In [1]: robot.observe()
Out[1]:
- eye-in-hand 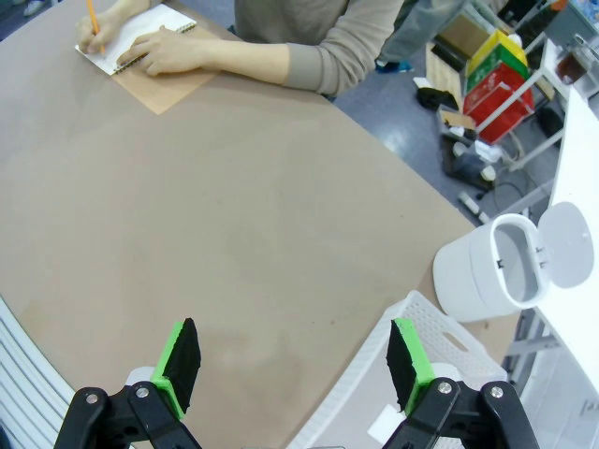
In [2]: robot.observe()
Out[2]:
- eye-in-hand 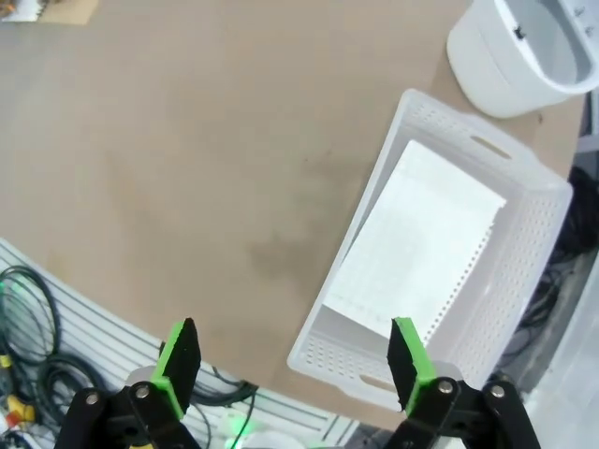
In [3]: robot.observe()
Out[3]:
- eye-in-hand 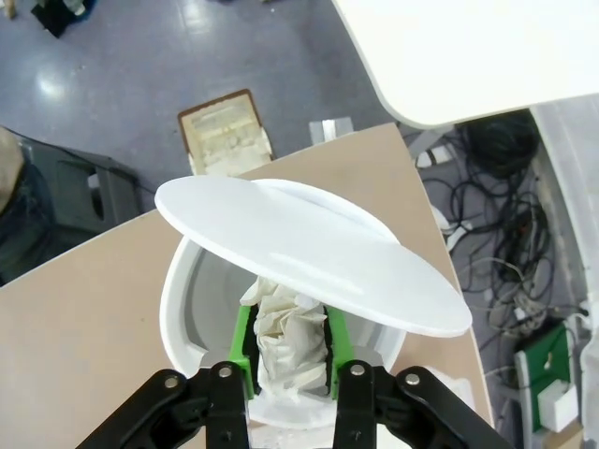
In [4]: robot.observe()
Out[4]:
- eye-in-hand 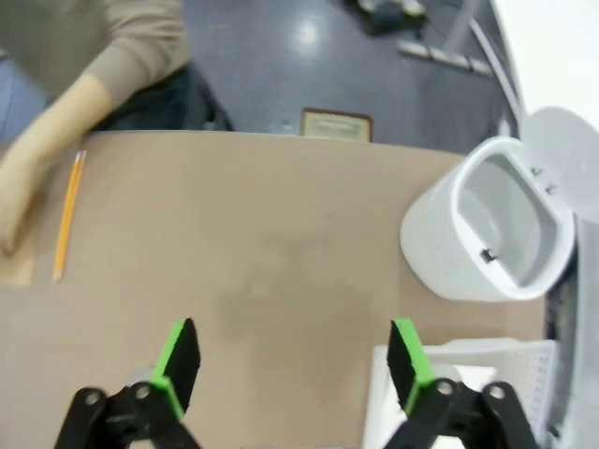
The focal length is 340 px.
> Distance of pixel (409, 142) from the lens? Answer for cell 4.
The camera is separated from pixel (409, 142) by 135.1 centimetres.
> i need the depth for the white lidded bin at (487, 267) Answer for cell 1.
The scene depth at the white lidded bin at (487, 267) is 38.8 centimetres.
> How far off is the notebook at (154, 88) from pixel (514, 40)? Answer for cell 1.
The actual distance between pixel (514, 40) and the notebook at (154, 88) is close to 279.6 centimetres.
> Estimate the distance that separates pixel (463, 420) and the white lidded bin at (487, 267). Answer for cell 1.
A string stretched from pixel (463, 420) to the white lidded bin at (487, 267) would measure 35.8 centimetres.
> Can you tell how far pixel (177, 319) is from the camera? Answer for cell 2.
The estimated depth of pixel (177, 319) from the camera is 39.8 centimetres.
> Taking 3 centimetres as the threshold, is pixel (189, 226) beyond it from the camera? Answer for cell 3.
Yes
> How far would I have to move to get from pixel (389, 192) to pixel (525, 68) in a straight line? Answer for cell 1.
Pixel (389, 192) and pixel (525, 68) sit about 221.1 centimetres from each other.
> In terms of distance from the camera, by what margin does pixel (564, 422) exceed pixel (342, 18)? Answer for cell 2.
Behind pixel (342, 18), at a greater camera distance, sits pixel (564, 422), by 50.4 centimetres.
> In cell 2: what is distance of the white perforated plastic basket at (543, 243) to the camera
The distance from the camera to the white perforated plastic basket at (543, 243) is 29.7 centimetres.
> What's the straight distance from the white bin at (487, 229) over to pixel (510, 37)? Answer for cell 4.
The vector from the white bin at (487, 229) to pixel (510, 37) has a length of 38.1 centimetres.
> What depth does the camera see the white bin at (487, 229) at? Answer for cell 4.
The depth of the white bin at (487, 229) is 37.7 centimetres.
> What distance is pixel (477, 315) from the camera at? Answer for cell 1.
Pixel (477, 315) lies at roughly 43.5 centimetres from the camera.
